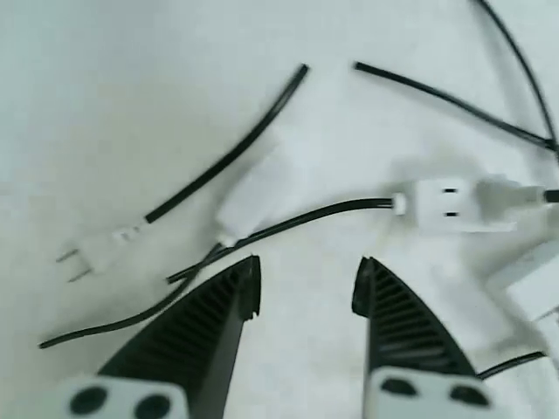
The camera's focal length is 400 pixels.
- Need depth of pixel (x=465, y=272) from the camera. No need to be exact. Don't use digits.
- Nine inches
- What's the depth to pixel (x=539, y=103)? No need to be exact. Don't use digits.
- Eight inches
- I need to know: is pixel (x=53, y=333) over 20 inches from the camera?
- Nope
